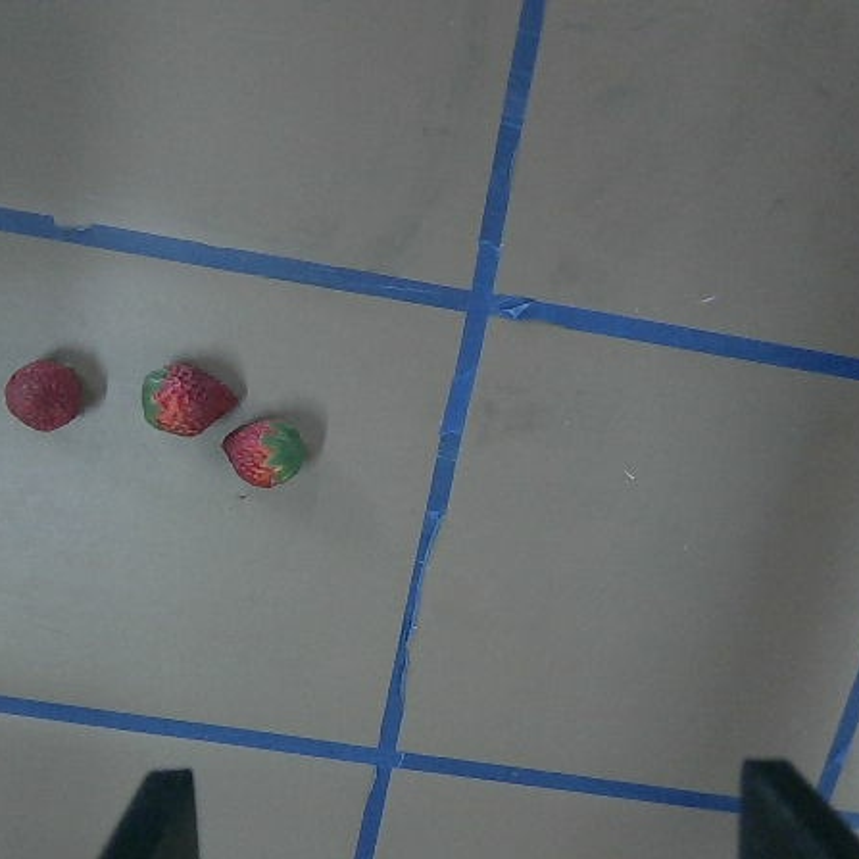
Calculate the end-effector-frame translation, excluding approach, that aligns the gripper with the strawberry at (x=185, y=398).
Options: 10 centimeters left and 6 centimeters down | 10 centimeters right and 6 centimeters down | 10 centimeters left and 6 centimeters up | 10 centimeters right and 6 centimeters up

10 centimeters left and 6 centimeters up

Given the gripper's current pointing direction, how far ahead of the fingertips is the strawberry at (x=185, y=398)?
Options: 13 centimeters | 23 centimeters

23 centimeters

